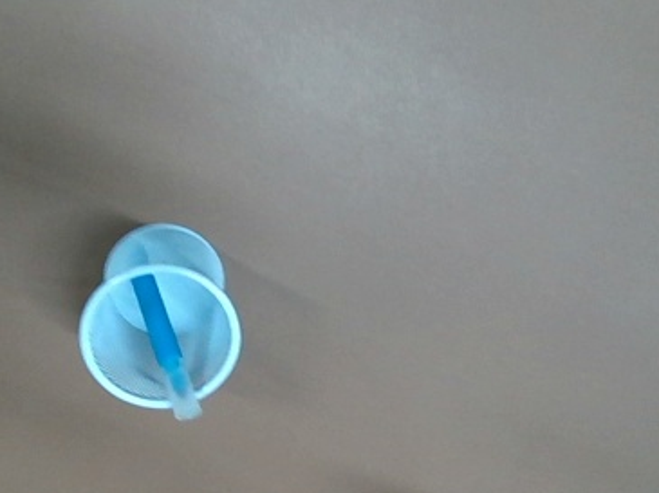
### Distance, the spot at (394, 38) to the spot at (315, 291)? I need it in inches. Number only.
7.0

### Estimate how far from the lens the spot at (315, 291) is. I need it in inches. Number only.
19.6

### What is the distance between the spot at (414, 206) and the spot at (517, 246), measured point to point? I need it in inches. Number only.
3.3

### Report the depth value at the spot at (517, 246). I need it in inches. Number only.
20.3

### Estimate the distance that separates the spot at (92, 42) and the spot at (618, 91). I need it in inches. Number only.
13.8

